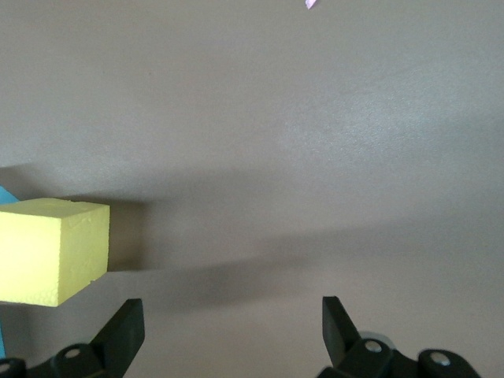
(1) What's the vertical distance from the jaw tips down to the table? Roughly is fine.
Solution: 9 cm.
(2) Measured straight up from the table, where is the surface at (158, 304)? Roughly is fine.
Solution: 0 cm.
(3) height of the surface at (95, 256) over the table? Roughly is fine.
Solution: 2 cm.
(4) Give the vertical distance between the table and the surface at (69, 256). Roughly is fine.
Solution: 5 cm.
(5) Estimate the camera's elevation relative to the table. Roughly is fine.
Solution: 25 cm.
